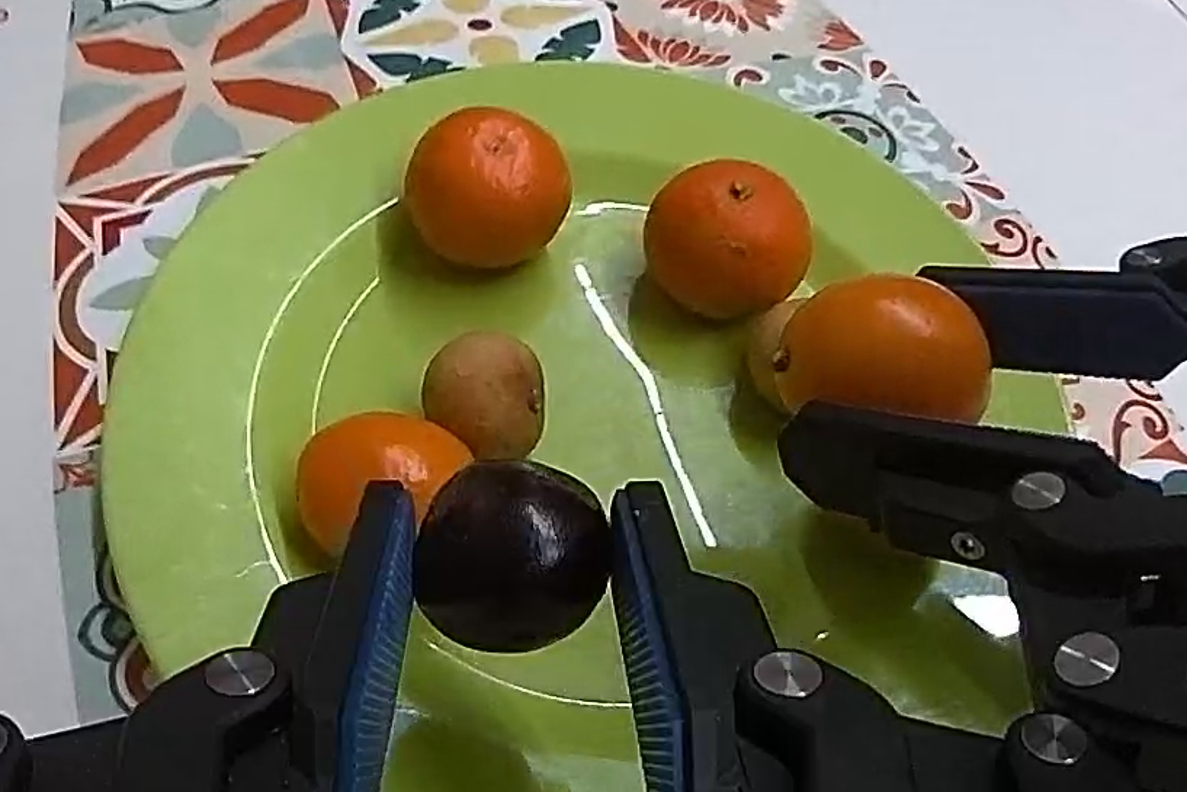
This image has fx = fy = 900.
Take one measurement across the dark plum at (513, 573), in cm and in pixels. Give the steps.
Physical span ~ 2.7 cm
Edges: (513, 461), (513, 653)
Span in the image = 653 - 461 = 192 px
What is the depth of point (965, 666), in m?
0.15
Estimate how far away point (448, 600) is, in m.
0.11
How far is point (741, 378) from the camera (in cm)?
20.9
